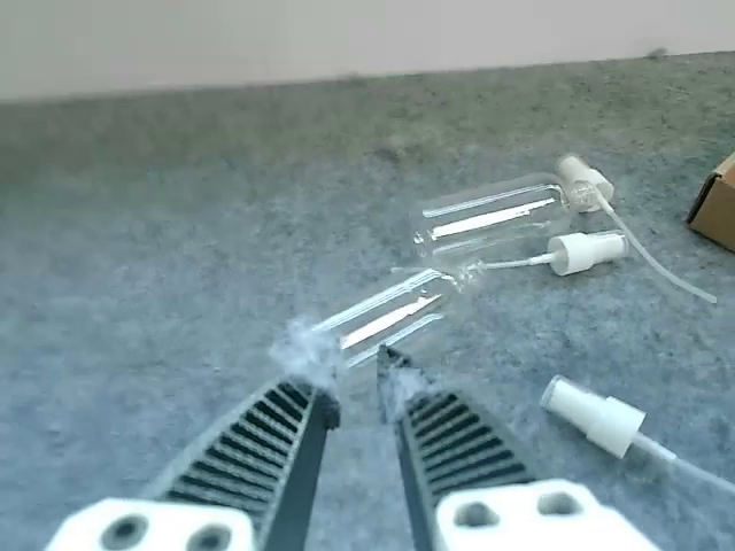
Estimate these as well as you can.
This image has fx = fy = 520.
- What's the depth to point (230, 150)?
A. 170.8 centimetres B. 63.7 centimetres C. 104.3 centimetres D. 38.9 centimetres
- D
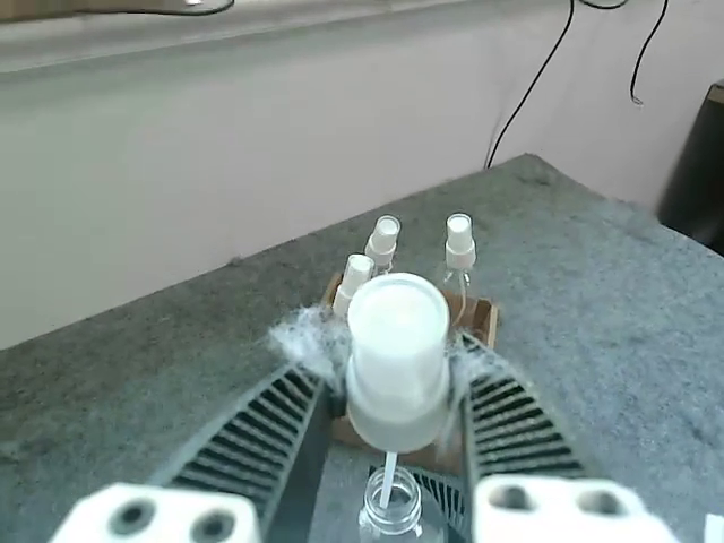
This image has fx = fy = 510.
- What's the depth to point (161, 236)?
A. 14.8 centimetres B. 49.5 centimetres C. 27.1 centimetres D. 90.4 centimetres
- B
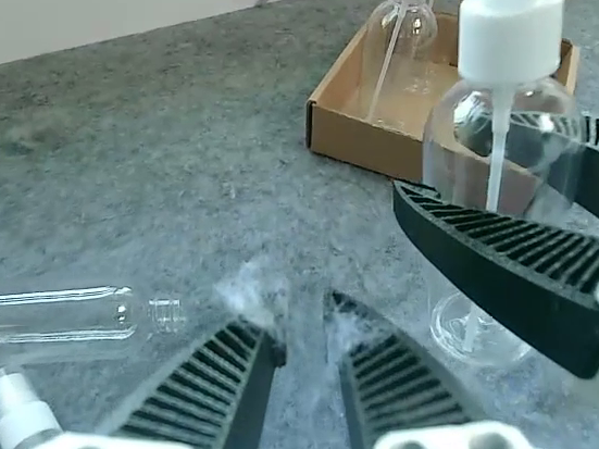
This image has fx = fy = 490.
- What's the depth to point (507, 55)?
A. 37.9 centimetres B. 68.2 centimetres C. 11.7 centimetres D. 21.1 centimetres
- C
